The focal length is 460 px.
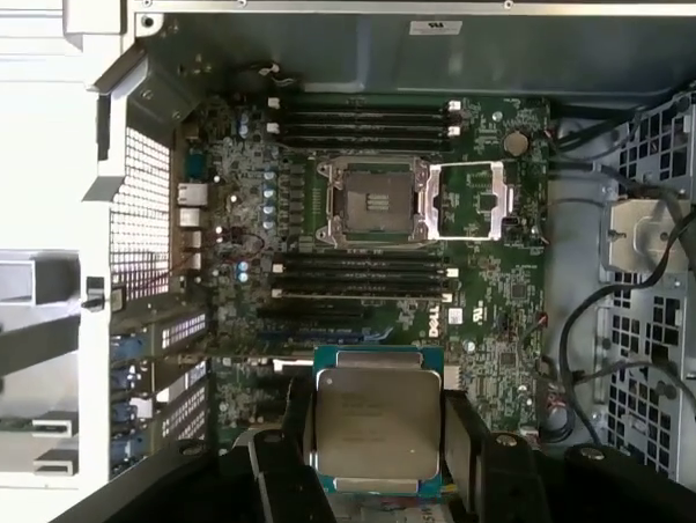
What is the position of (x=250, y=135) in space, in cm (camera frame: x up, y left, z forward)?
(10.7, 8.3, 38.9)

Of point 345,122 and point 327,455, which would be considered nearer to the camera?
point 327,455

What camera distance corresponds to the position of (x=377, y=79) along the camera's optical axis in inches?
14.23

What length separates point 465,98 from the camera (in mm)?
386

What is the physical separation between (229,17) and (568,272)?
1.095 feet

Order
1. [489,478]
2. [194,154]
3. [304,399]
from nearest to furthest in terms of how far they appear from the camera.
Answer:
[489,478] < [304,399] < [194,154]

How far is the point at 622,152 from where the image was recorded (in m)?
0.389

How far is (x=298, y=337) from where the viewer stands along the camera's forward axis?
0.391 metres

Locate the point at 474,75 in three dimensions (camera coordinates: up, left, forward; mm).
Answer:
(141, -96, 349)

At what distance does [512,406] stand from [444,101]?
0.266 metres

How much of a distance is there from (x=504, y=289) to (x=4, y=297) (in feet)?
1.479

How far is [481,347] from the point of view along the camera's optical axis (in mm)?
391

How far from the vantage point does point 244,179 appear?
1.276 ft

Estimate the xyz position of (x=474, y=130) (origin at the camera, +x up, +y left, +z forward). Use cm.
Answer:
(11.1, -10.7, 38.7)

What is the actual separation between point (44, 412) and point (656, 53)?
1.856 ft

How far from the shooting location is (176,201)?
1.180ft

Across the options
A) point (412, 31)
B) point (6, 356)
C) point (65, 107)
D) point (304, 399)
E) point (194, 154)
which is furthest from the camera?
point (65, 107)

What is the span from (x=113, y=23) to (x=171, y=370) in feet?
0.706

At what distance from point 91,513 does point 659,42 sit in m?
0.354

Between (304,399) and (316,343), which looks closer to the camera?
(304,399)

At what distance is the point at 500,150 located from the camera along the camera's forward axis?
38.7 cm

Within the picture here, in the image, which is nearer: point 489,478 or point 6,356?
point 489,478

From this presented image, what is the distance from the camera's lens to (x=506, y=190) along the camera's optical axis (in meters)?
0.353
